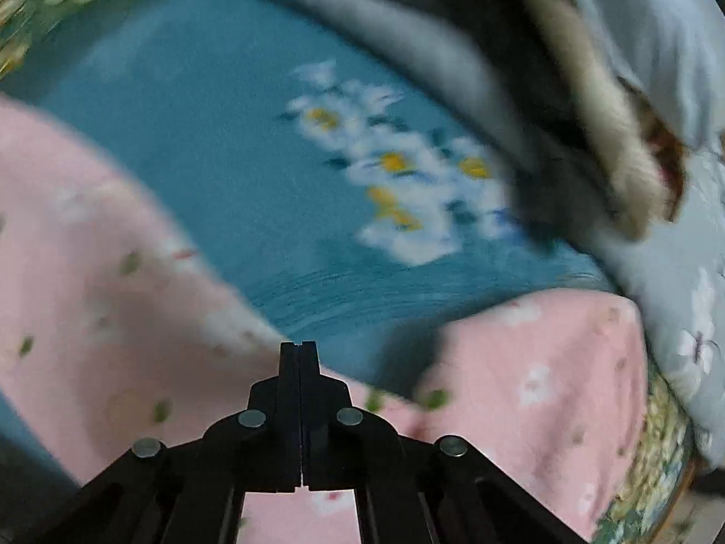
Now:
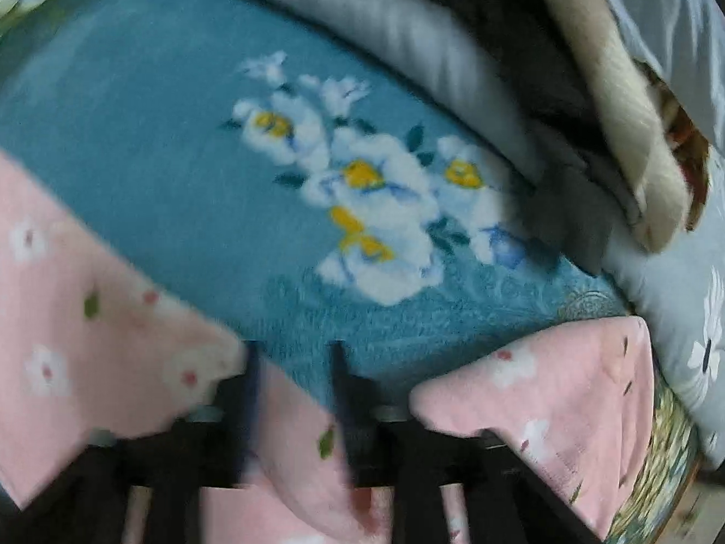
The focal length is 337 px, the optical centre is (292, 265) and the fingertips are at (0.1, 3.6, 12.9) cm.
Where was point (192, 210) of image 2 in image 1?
[254, 185]
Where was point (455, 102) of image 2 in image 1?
[469, 110]
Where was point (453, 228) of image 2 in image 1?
[468, 209]
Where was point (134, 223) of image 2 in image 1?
[202, 195]
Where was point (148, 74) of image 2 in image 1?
[213, 69]
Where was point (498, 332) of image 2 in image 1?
[504, 294]
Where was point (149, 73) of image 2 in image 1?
[215, 68]
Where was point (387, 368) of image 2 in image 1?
[413, 316]
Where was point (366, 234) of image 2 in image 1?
[398, 209]
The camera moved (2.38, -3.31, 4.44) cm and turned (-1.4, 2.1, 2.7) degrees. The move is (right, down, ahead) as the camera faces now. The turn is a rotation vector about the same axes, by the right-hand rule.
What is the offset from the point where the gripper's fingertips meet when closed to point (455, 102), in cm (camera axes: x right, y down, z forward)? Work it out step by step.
In image 1: (469, 110)
Lens distortion: too large to triangulate
Depth by eye ≈ 19.1 cm
Right of the camera ≈ 11.2 cm
Down from the camera ≈ -11.2 cm
Offset = (right, down, depth) − fingertips = (11.2, -11.2, 19.1) − (0.1, 3.6, 12.9) = (11.1, -14.8, 6.2) cm
Is that point where the fingertips would close? no
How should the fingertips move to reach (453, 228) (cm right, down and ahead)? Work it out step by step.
In image 1: (468, 209)
Lens distortion: too large to triangulate
Depth by eye ≈ 19.6 cm
Right of the camera ≈ 10.3 cm
Down from the camera ≈ -2.4 cm
Offset = (right, down, depth) − fingertips = (10.3, -2.4, 19.6) − (0.1, 3.6, 12.9) = (10.2, -6.0, 6.7) cm
Is that point where the fingertips would close? no
